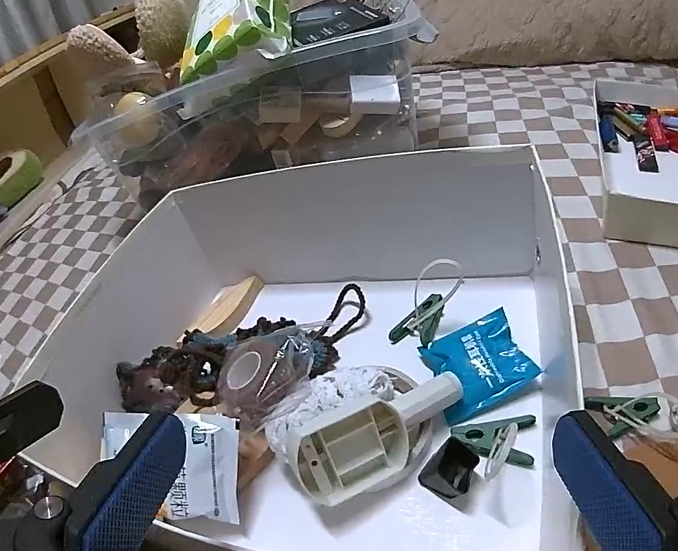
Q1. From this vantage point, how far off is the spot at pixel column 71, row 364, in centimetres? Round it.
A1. Around 27 cm.

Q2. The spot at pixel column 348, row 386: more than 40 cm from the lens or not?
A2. no

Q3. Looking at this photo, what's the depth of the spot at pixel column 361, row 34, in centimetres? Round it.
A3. Roughly 33 cm.

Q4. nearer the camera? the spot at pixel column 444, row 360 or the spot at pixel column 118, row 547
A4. I'd say the spot at pixel column 118, row 547.

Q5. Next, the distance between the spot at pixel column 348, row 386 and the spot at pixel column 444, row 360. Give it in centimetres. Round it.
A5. 7 cm

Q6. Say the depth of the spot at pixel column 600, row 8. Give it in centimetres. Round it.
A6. The camera is 59 cm from the spot at pixel column 600, row 8.

